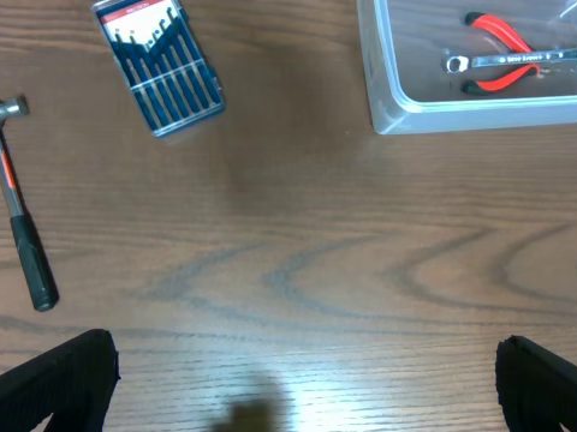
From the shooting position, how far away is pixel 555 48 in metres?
0.387

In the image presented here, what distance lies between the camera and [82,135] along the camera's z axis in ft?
1.154

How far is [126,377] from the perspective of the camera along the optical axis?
0.331 meters

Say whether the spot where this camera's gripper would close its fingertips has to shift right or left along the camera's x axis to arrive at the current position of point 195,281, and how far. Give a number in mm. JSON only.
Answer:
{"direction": "left", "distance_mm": 84}

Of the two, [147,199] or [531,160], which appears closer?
[147,199]

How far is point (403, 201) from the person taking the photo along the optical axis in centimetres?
36.1

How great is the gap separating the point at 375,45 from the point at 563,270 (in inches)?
11.01

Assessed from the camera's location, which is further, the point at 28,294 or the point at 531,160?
the point at 531,160

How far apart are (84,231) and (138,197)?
53 mm

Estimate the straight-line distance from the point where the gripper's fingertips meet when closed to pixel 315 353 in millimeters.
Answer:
263

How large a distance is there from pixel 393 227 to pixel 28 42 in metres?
0.370

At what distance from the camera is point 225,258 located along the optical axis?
1.137 ft

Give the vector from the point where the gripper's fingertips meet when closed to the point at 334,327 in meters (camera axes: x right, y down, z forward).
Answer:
(0.037, 0.065, 0.250)

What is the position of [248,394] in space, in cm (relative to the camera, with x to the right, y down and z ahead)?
(-3.4, 15.3, 33.5)

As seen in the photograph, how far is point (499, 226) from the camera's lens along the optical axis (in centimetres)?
36.4

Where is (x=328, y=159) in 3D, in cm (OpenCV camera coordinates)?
(3.8, -5.3, 36.2)

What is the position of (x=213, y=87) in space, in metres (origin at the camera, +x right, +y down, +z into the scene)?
(-0.067, -0.115, 0.352)

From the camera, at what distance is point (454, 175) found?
367 millimetres

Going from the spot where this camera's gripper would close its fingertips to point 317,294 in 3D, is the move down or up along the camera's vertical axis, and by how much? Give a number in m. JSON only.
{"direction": "down", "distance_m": 0.036}

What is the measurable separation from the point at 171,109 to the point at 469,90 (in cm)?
28.2

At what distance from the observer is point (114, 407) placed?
12.93 inches

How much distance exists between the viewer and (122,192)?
1.142 feet

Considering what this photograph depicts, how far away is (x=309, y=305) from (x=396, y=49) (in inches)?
10.16

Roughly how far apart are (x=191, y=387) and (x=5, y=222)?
21.1 centimetres
